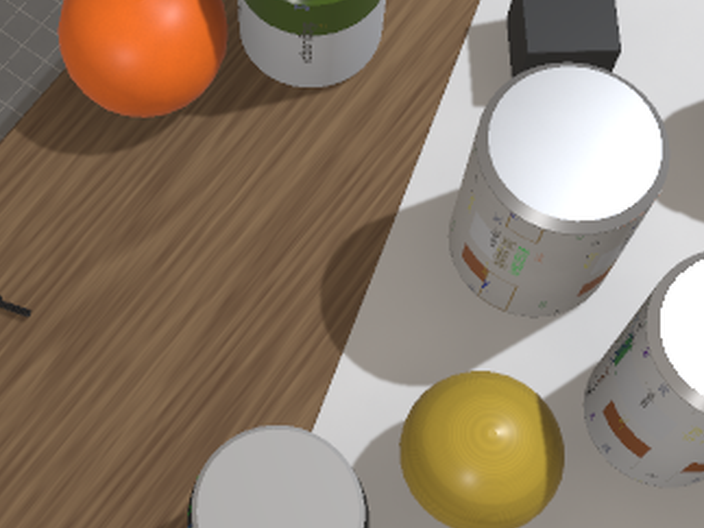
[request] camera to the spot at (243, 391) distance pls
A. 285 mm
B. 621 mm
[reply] B. 621 mm
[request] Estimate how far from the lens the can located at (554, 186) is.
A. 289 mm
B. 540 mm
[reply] B. 540 mm
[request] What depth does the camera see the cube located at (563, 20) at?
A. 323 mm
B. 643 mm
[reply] B. 643 mm
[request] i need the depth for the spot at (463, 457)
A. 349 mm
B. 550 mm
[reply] B. 550 mm
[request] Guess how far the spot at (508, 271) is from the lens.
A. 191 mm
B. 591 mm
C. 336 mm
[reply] B. 591 mm
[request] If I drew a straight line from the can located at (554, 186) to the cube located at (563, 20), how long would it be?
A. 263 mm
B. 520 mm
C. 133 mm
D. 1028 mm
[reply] C. 133 mm
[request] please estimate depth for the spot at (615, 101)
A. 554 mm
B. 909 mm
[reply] A. 554 mm
